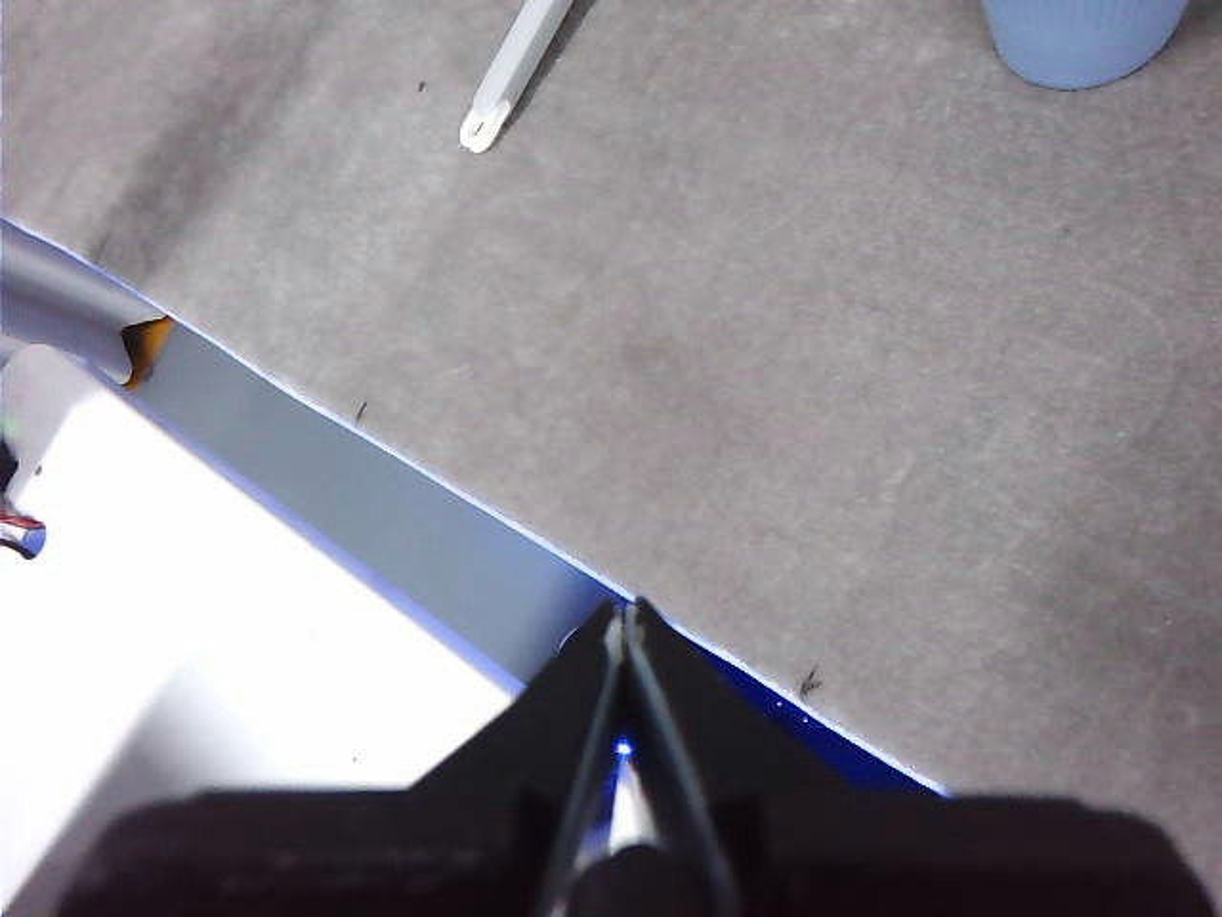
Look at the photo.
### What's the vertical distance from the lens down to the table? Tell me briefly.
The camera is at 282 millimetres.

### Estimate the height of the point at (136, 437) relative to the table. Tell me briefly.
It's 0 millimetres up.

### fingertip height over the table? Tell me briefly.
I'd estimate 157 millimetres.

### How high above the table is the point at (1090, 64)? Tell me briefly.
Its height is 16 millimetres.

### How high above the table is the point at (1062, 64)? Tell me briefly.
It's 17 millimetres up.

